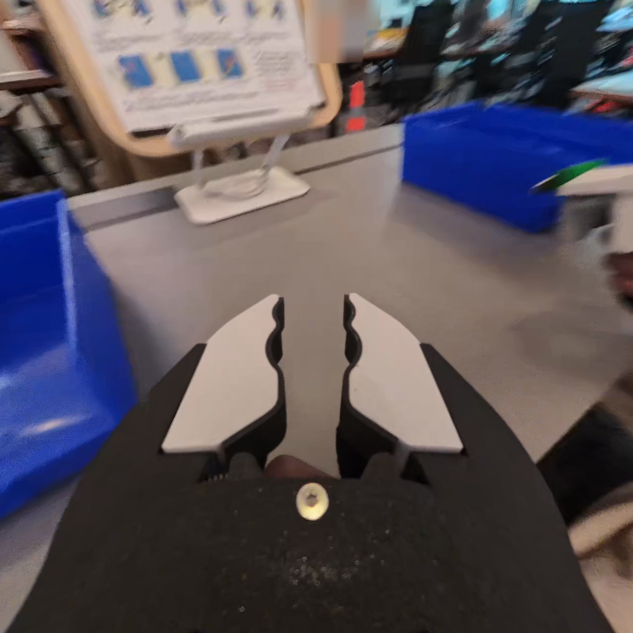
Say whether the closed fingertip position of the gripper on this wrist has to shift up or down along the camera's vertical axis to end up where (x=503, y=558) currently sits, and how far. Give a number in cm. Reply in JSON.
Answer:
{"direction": "down", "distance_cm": 4.8}

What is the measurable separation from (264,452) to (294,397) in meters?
0.16

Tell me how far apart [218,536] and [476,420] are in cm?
6.2

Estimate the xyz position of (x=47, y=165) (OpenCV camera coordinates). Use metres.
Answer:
(-1.908, -1.067, 1.882)

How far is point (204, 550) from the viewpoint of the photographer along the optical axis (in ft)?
0.14

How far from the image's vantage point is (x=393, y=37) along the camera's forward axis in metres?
2.44

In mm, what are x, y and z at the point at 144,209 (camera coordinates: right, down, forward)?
(-315, -197, 487)

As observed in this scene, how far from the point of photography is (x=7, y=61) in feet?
9.82

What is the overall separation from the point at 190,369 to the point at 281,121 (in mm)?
420

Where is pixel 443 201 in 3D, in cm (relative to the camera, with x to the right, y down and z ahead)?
(22.1, -20.0, 46.4)

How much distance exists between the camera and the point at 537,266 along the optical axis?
335 millimetres

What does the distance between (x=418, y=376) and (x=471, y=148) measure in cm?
44.8

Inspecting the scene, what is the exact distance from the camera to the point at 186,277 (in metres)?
0.35

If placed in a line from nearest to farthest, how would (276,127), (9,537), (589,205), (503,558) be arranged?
(503,558) < (9,537) < (589,205) < (276,127)

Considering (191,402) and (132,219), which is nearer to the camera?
(191,402)

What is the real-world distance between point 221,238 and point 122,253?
0.470 feet

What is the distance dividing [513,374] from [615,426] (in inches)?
9.42

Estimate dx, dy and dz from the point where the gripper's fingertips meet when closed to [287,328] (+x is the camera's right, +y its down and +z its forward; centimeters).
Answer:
(-2.9, 2.2, 13.8)

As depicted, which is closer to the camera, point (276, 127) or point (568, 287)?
point (568, 287)

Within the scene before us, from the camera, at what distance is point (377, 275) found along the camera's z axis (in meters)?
0.34

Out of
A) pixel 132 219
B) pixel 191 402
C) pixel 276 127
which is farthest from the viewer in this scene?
pixel 132 219

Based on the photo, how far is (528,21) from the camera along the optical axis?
234.5 centimetres

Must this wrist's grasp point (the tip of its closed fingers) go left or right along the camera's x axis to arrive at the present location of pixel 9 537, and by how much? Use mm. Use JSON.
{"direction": "left", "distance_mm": 197}

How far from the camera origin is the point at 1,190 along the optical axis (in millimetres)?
2023

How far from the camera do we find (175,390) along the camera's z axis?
0.08 metres

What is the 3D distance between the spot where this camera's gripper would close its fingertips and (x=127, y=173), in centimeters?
169.7

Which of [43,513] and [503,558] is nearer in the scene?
[503,558]
